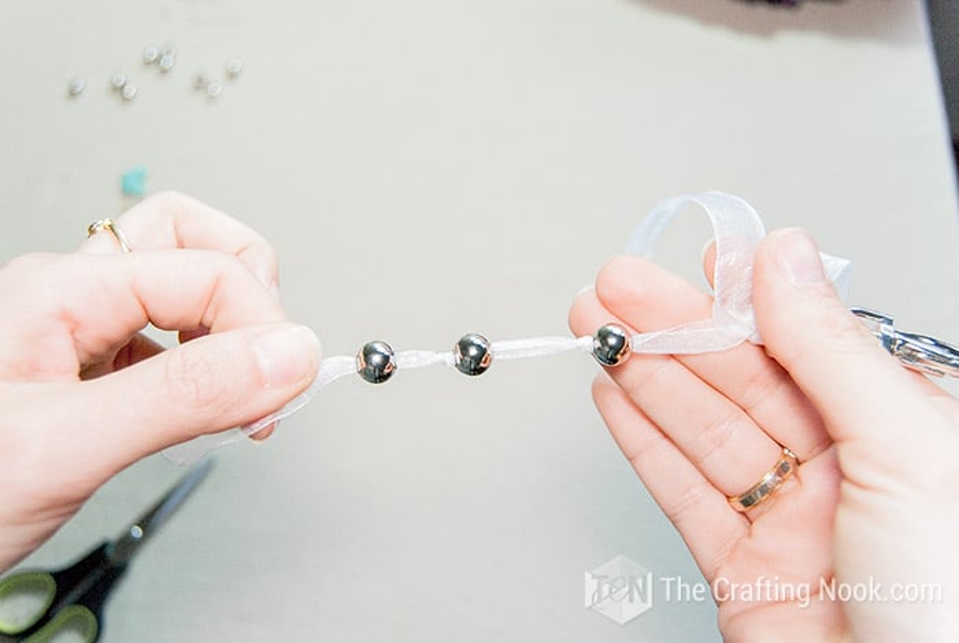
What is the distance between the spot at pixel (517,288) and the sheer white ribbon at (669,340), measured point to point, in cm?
Somewhere around 7.2 cm.
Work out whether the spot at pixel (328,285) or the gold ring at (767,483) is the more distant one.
The spot at pixel (328,285) is deeper.
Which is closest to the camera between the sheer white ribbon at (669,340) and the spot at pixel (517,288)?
That's the sheer white ribbon at (669,340).
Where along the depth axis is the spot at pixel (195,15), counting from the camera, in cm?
41.2 cm.
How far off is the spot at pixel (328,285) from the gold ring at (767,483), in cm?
13.7 cm
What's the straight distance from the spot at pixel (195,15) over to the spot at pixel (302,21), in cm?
Straight line: 3.7 cm.
